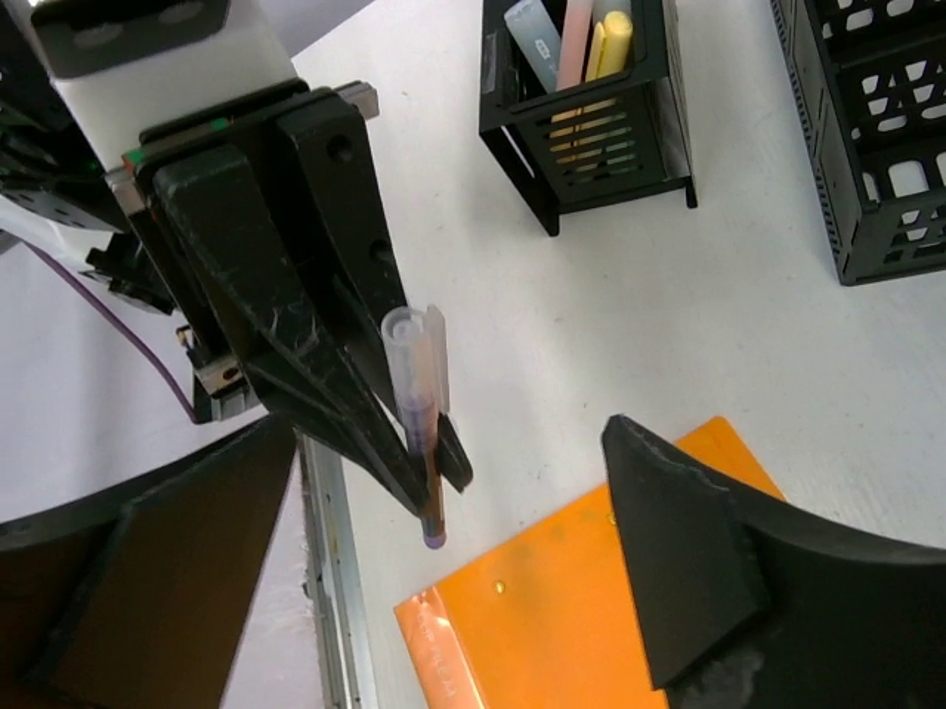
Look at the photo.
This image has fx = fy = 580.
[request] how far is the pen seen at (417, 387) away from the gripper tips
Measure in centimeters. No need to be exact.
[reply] 2 cm in a straight line.
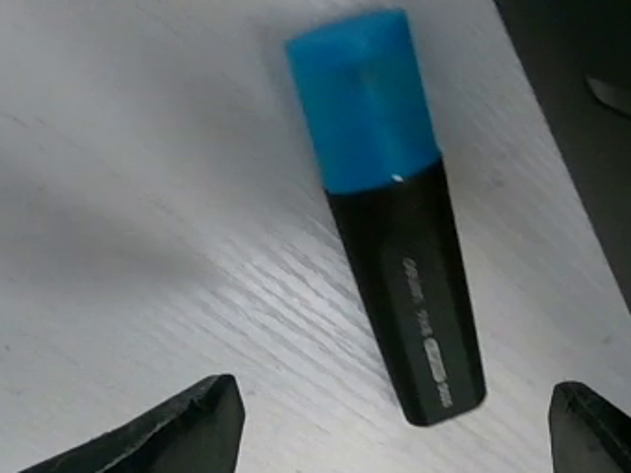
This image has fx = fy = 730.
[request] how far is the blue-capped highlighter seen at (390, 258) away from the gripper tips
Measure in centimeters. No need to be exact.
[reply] 3 cm in a straight line.
